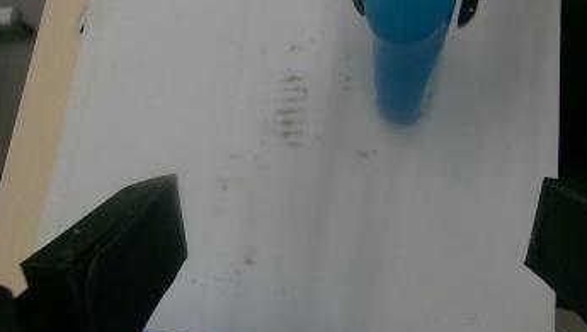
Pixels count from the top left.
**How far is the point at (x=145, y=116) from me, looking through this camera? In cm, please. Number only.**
40.7

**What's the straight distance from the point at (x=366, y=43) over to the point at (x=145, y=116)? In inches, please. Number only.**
9.6

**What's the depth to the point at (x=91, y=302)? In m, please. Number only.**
0.062

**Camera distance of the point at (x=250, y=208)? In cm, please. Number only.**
35.3

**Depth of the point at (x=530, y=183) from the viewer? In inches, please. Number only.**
11.5

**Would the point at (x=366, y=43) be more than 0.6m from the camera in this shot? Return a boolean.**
False

